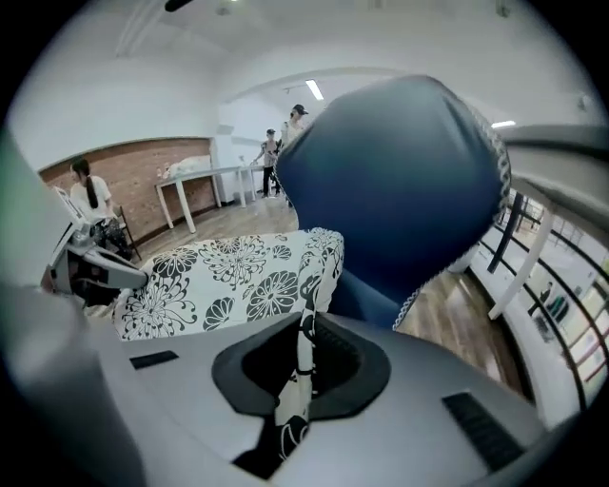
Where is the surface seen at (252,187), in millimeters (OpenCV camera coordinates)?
(-1351, -1336, 3334)

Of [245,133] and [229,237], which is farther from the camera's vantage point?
[245,133]

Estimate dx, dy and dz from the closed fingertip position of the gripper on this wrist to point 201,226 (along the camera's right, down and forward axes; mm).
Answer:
(-1581, -266, 1757)

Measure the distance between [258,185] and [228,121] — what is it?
7.067 feet

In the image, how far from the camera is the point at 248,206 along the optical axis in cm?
270.3

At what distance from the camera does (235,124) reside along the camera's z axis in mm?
2612

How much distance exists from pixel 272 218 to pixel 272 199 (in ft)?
4.46

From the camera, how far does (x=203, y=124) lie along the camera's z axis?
1.87 metres

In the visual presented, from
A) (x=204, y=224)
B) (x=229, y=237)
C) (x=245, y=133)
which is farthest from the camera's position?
(x=245, y=133)

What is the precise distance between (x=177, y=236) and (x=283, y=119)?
5260mm

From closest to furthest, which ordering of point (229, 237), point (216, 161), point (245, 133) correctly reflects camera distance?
point (229, 237) < point (216, 161) < point (245, 133)

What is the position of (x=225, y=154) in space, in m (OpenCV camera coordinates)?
(-1.748, -1.859, 2.544)

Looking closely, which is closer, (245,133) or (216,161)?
(216,161)

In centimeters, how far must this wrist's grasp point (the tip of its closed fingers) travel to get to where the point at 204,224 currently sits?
244.6

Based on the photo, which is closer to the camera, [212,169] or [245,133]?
[212,169]

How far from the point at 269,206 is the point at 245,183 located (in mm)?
1314

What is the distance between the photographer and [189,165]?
146.8 cm

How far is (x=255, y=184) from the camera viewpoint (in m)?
4.06

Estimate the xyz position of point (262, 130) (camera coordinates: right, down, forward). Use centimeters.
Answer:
(-131.7, -328.1, 352.0)

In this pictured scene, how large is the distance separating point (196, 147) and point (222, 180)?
0.84 meters

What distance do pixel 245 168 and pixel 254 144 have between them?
1.43 metres

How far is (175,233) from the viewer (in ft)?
5.57

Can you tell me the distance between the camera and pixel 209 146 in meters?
2.31

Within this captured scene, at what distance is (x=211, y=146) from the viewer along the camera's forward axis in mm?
2296

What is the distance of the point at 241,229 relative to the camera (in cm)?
171.2
